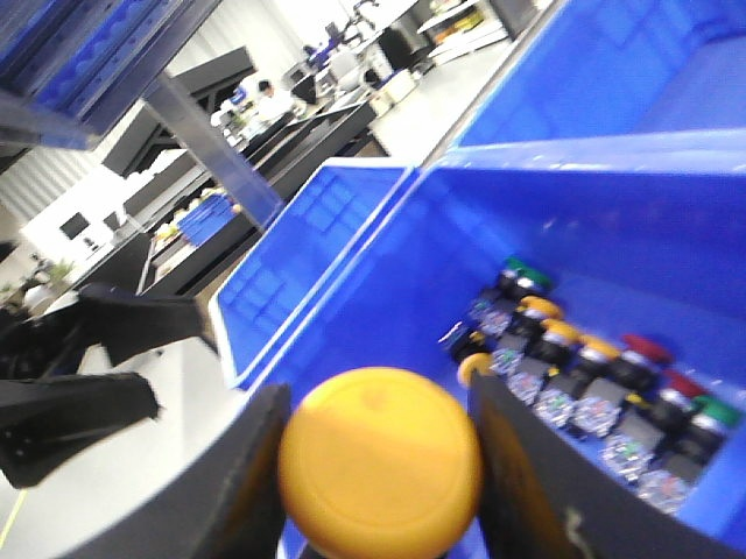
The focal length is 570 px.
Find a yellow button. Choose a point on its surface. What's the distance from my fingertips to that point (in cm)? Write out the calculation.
Where the fingertips would meet: pixel (384, 423), depth ≈ 11.7 cm
Yellow button: pixel (381, 462), depth ≈ 9.9 cm
Forward = object depth − fingertip depth = 9.9 − 11.7 = -1.8 cm
Right of the fingertips ≈ -0.1 cm
Down from the fingertips ≈ 0.2 cm
Straight-line distance = √(forward² + right² + down²) = √((-1.8)² + (-0.1)² + 0.2²) = 1.8 cm
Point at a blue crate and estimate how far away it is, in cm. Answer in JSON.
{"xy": [271, 291], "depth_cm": 102.3}
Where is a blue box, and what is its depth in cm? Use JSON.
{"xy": [641, 249], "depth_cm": 41.4}
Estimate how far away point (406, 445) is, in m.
0.102
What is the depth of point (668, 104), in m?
0.638
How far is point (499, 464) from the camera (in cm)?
9.4
